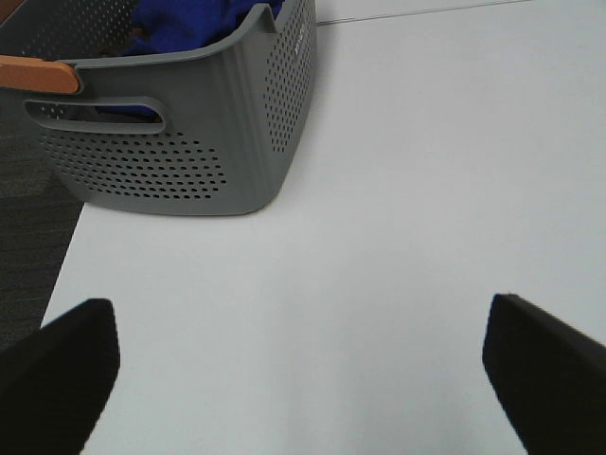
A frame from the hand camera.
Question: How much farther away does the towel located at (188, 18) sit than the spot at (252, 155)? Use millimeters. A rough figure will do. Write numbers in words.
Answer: One hundred six millimetres.

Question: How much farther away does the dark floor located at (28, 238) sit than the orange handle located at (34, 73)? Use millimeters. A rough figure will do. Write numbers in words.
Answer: One thousand forty-seven millimetres.

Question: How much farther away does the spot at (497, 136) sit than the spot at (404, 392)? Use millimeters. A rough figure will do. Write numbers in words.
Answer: One hundred sixty millimetres.

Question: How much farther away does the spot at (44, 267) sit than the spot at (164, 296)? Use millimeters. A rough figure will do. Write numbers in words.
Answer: Eight hundred eighty-three millimetres.

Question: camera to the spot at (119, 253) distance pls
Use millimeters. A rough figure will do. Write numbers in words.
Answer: Four hundred fifty-six millimetres.

